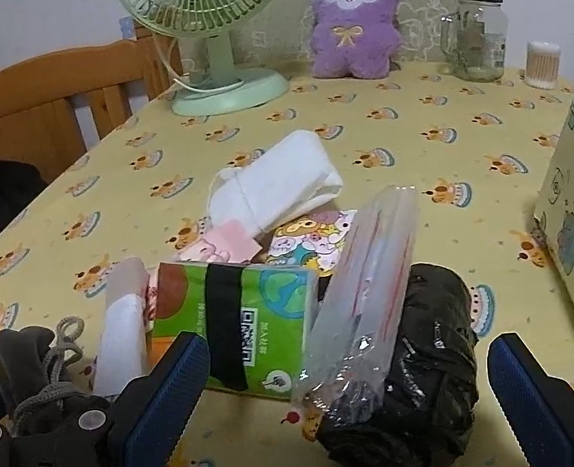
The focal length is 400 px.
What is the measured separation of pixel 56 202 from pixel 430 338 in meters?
0.37

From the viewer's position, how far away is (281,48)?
0.66 metres

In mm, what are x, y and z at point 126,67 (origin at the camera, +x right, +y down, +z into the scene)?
(-329, -323, 698)

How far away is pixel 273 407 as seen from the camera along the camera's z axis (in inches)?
6.36

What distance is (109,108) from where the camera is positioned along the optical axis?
760mm

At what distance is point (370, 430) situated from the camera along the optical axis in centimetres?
11.9

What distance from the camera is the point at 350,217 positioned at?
225 millimetres

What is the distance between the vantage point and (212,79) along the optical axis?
538 millimetres

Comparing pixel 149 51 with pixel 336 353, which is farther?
pixel 149 51

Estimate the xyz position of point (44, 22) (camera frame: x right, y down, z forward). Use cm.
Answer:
(-56.6, -45.9, 68.0)

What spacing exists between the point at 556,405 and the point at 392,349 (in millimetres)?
61

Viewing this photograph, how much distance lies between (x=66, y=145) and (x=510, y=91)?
0.92 metres

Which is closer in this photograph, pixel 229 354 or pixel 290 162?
pixel 229 354

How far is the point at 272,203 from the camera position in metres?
0.23

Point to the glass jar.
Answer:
[480, 35]

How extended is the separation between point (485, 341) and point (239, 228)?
15.1 cm

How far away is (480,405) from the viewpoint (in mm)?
143

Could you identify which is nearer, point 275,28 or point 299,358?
point 299,358
